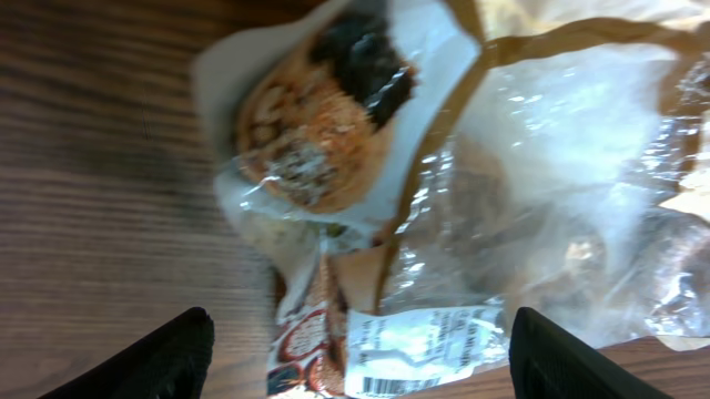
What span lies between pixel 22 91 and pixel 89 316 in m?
0.079

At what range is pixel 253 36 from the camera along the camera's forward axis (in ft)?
0.264

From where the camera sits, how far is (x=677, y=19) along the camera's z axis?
8.0 cm

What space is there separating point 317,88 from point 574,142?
2.62 inches

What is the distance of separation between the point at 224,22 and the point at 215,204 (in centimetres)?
4.9

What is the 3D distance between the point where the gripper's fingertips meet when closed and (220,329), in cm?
6.6

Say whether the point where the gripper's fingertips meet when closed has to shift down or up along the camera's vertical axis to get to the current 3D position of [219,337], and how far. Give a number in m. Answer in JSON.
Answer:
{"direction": "down", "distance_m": 0.019}

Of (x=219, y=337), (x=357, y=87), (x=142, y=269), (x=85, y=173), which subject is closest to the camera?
(x=357, y=87)

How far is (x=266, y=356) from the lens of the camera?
147 millimetres

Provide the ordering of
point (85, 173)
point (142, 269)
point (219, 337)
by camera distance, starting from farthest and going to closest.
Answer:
1. point (219, 337)
2. point (142, 269)
3. point (85, 173)

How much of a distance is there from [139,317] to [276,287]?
50mm

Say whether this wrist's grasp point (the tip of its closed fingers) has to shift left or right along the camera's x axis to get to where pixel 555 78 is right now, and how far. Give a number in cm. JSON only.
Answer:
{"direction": "right", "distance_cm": 4.7}

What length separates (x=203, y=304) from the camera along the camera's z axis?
0.126 m

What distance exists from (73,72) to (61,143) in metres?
0.020

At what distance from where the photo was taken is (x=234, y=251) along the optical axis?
4.49 inches

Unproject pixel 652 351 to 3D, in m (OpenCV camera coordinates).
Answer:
(0.159, 0.081, 0.191)

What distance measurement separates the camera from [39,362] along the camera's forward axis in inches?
5.21

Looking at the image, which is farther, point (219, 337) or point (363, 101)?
point (219, 337)

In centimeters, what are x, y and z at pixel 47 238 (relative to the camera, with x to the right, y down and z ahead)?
(-9.0, 1.1, 10.3)

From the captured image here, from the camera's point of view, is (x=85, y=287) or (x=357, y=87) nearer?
(x=357, y=87)

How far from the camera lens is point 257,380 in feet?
0.515

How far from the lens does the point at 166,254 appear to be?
0.111m

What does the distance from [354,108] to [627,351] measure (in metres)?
0.208

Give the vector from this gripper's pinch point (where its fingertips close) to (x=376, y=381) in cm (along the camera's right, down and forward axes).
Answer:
(0.7, 2.0, 1.2)

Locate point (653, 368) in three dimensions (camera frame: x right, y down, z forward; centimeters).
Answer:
(16.9, 9.6, 20.3)

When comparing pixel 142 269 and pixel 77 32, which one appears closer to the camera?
pixel 77 32

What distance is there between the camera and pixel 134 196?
0.324ft
